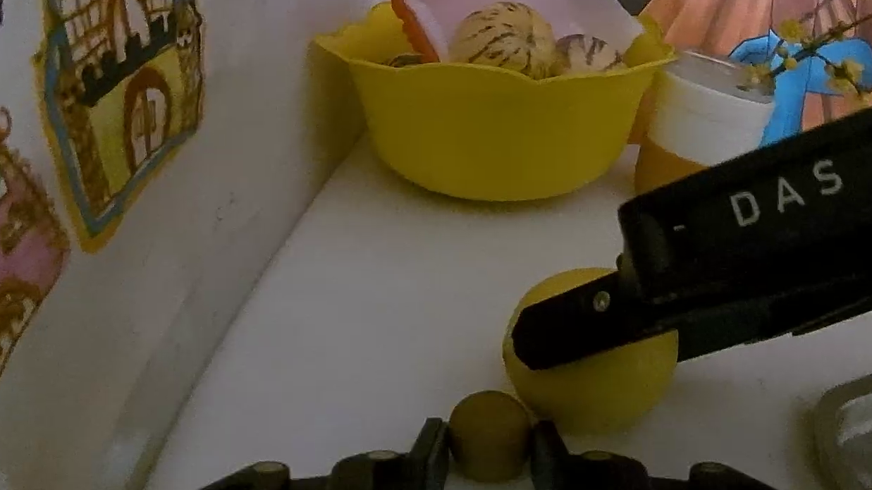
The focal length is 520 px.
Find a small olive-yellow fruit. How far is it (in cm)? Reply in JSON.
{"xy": [490, 434], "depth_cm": 14.7}
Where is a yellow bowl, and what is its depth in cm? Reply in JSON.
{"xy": [499, 129], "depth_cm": 24.0}
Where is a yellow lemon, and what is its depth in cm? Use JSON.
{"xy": [591, 390], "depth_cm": 15.2}
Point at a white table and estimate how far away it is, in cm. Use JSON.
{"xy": [371, 299], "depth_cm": 22.5}
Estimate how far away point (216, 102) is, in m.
0.16
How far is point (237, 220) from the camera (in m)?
0.20
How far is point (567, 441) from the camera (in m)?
0.17
